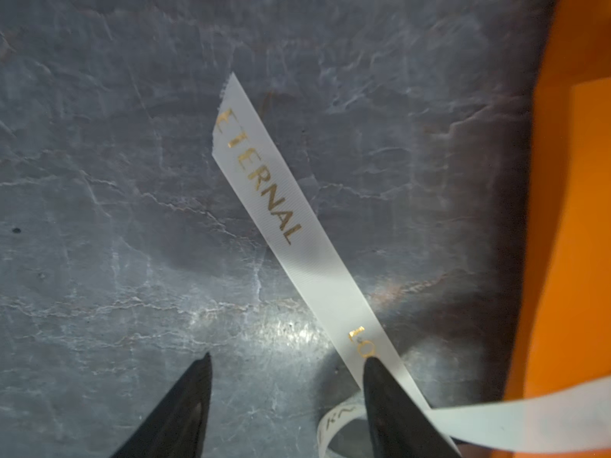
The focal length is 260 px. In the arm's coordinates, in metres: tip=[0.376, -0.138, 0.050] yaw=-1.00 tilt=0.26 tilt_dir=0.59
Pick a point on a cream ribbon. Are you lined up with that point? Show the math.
Cream ribbon: pixel (588, 427)
Where the gripper would land: (278, 319)
Offset right in the picture ≈ 0.116 m
Offset up in the picture ≈ -0.020 m
Picture right, in the arm's axes = (cos(yaw), sin(yaw)) = (cos(-1.00), sin(-1.00)) = (0.540, -0.841)
Picture up, in the arm's axes = (-sin(yaw), cos(yaw)) = (0.841, 0.540)
Move = offset right × picture right + offset up × picture up = 0.116 × (0.540, -0.841) + (-0.020) × (0.841, 0.540) = (0.046, -0.108) m
New position = tip + move = (0.376, -0.138) + (0.046, -0.108) = (0.422, -0.246) m
Length of the move = √(0.046² + (-0.108)²) = 0.117 m
Lined up (within 0.02 m)? 0.117 ≥ 0.02, so no
